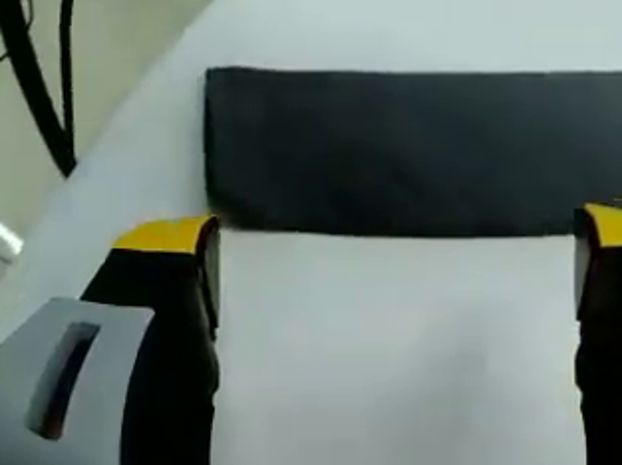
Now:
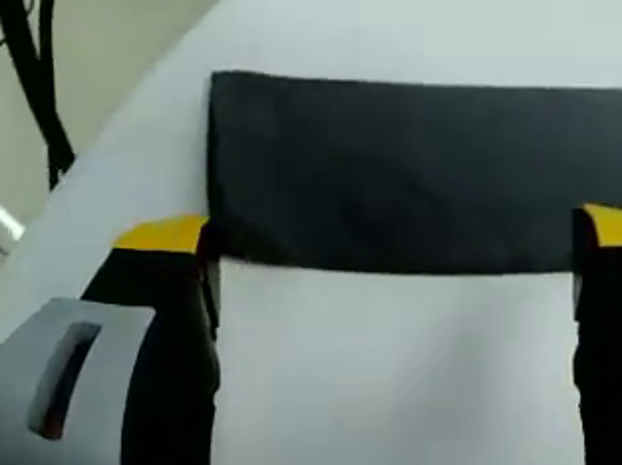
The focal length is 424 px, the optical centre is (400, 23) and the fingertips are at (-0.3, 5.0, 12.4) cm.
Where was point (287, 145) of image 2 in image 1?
[278, 133]
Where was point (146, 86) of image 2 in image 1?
[141, 90]
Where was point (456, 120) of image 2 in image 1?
[436, 105]
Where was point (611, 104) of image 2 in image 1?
[582, 85]
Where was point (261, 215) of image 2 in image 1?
[255, 194]
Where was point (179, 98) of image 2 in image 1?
[175, 98]
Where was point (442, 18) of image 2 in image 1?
[421, 12]
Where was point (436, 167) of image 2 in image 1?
[416, 147]
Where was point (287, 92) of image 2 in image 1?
[276, 84]
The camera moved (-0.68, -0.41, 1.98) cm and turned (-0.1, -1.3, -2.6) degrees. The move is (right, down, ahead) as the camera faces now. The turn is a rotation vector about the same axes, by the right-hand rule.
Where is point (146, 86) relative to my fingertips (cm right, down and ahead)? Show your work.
Match in image 1: (141, 90)
Lens distortion: too large to triangulate
Depth ≈ 16.2 cm
Right of the camera ≈ -11.3 cm
Down from the camera ≈ 2.8 cm
Offset = (right, down, depth) - fingertips = (-11.3, 2.8, 16.2) - (-0.3, 5.0, 12.4) = (-11.0, -2.2, 3.8) cm
Is that point where the fingertips would close? no
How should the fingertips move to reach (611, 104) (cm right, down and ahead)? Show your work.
Match in image 1: (582, 85)
Lens distortion: too large to triangulate
Depth ≈ 24.7 cm
Right of the camera ≈ 13.7 cm
Down from the camera ≈ 5.2 cm
Offset = (right, down, depth) - fingertips = (13.7, 5.2, 24.7) - (-0.3, 5.0, 12.4) = (14.0, 0.2, 12.3) cm
Is that point where the fingertips would close? no
